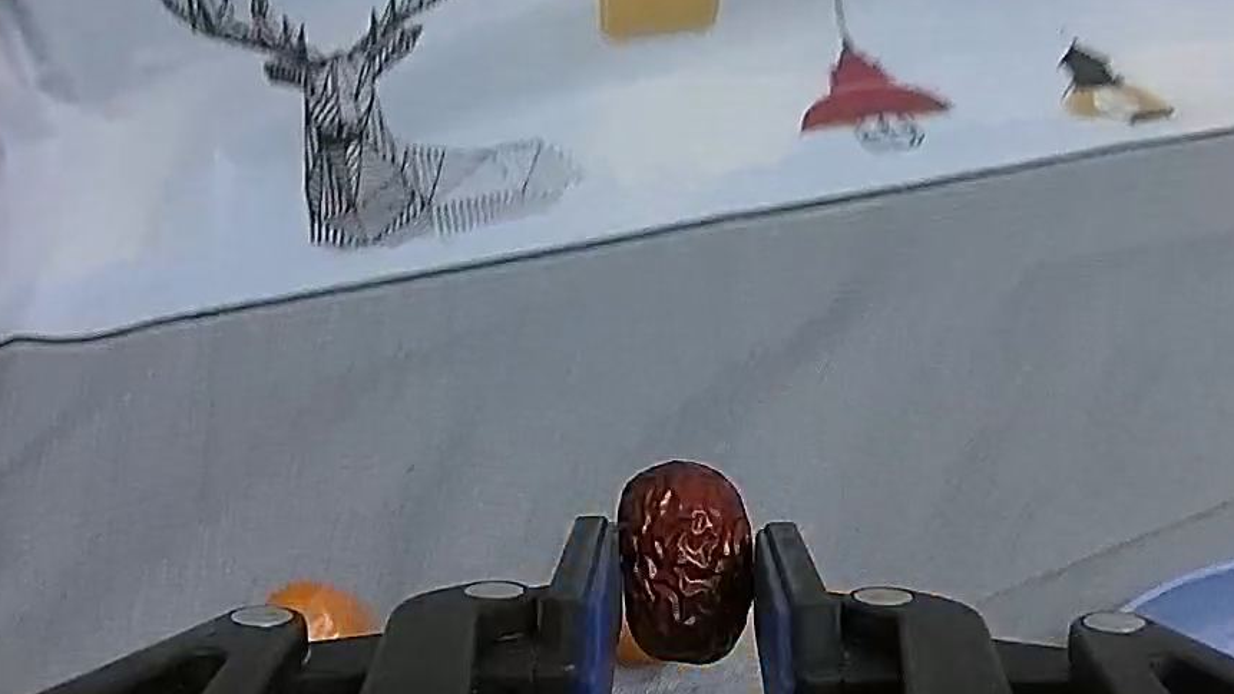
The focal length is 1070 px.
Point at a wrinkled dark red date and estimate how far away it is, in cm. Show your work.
Position in the image: (688, 548)
Edge pixels: (677, 461), (696, 663)
Span in pixels = √((696 − 677)² + (663 − 461)²) = 203 px
Physical span ≈ 2.9 cm
Depth = focal length × physical span / span in pixels = 1070 × 2.9 / 203 = 15.3 cm
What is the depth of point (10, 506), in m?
0.32
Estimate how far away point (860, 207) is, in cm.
46.7
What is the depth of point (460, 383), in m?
0.38
